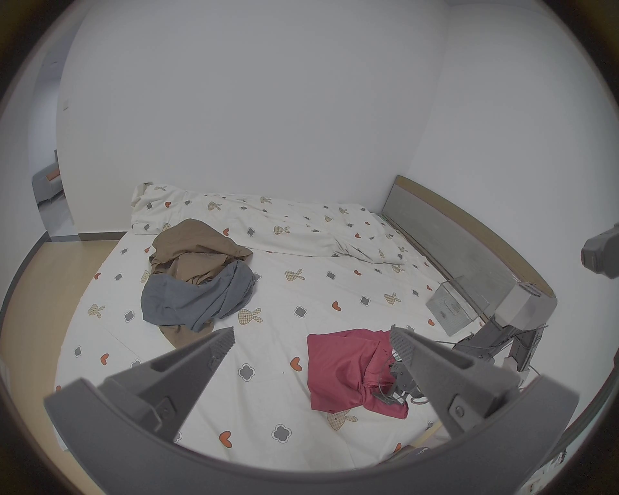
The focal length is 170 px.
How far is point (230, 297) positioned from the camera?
479 mm

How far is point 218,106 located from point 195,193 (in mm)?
548

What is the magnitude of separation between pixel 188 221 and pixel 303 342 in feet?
2.006

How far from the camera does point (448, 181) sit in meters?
1.021

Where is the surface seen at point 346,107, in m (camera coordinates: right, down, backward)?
(0.251, -0.956, -0.905)

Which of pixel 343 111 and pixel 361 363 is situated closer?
pixel 361 363

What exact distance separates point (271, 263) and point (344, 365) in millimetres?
508

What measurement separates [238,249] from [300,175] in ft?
2.563

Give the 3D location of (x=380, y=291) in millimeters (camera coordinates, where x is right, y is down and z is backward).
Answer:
(339, 203, -742)

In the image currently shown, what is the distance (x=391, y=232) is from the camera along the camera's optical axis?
130.3 cm

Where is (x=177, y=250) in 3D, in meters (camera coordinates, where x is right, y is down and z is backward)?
(-0.430, 0.005, -0.460)

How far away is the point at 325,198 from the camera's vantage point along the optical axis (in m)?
1.306

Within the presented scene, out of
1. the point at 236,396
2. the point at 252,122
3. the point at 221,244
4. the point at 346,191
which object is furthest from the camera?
the point at 346,191

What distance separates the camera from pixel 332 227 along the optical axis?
40.76 inches

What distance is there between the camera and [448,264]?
0.941 m

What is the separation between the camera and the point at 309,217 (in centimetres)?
107.4

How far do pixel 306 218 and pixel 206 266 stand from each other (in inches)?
27.80

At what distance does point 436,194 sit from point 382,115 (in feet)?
2.434

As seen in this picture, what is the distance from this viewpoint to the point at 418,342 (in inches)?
2.49

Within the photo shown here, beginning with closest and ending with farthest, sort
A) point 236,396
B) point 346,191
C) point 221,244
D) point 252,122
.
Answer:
point 236,396 → point 221,244 → point 252,122 → point 346,191

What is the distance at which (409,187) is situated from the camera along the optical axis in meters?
1.275

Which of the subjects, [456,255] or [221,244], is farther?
[456,255]

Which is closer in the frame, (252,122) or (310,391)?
(310,391)
